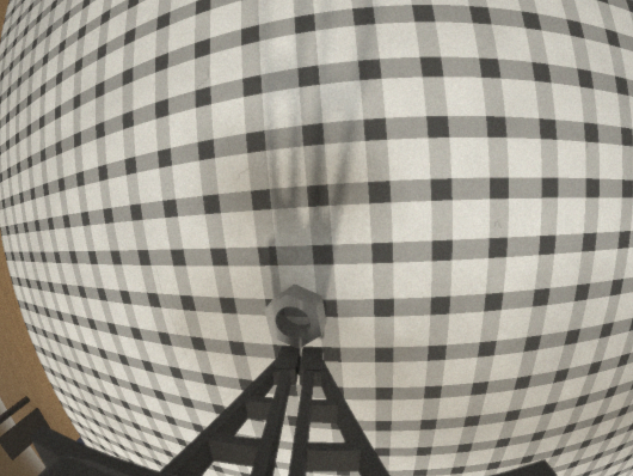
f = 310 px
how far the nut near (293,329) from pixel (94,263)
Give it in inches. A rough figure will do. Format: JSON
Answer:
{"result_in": 4}
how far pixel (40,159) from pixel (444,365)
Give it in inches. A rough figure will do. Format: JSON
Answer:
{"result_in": 10}
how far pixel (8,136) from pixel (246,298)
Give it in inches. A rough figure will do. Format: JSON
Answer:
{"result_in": 9}
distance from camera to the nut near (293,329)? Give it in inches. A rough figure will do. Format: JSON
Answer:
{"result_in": 5}
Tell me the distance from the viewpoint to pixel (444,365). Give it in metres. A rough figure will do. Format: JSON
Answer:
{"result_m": 0.11}
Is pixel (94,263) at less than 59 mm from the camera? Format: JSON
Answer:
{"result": false}
